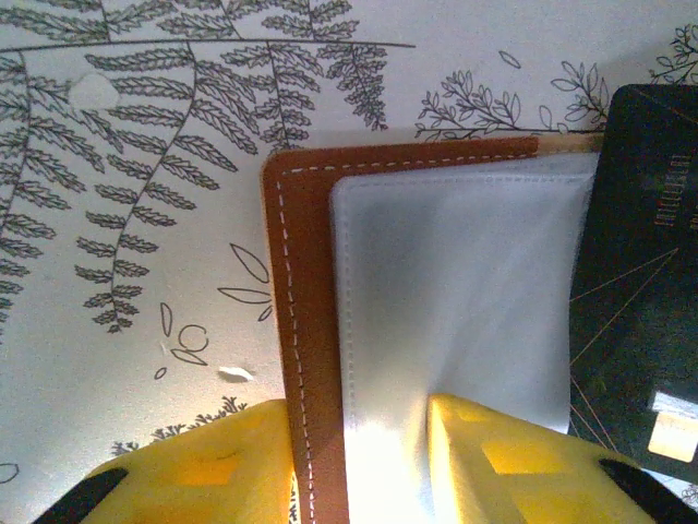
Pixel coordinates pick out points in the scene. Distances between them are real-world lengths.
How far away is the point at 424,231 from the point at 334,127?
0.087 feet

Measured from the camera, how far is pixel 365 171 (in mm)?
79

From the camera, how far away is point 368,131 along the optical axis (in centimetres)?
8.3

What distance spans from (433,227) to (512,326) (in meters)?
0.03

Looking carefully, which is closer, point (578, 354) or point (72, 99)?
point (72, 99)

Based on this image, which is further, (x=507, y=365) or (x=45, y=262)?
(x=507, y=365)

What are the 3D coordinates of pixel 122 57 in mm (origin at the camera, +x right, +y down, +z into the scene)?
(-38, -34, 69)

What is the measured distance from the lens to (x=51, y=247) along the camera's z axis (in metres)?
0.07

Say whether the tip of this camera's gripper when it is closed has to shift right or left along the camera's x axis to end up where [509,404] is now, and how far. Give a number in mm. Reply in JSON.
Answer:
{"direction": "right", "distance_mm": 35}

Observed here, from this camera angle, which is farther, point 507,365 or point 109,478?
point 507,365

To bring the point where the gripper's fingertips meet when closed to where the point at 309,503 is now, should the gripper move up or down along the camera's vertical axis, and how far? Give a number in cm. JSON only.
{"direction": "down", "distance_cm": 1.8}

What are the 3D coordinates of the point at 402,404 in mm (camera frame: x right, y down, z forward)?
(11, 30, 90)

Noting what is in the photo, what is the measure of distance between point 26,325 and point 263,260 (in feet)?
0.14

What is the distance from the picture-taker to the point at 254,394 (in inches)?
3.64

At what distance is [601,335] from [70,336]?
0.366 feet

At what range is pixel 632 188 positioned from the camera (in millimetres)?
89

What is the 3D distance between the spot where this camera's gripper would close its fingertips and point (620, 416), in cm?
6.1

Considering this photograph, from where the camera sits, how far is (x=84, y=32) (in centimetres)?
6.7

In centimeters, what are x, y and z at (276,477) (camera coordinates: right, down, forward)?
(-1.4, 3.8, 7.5)

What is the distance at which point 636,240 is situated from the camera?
90 millimetres

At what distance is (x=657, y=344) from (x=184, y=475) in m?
0.10

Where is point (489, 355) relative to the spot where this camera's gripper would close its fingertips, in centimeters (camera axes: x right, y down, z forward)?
(2.8, -1.4, 0.0)

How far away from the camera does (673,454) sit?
0.316ft

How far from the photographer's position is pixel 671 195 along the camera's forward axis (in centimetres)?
8.6
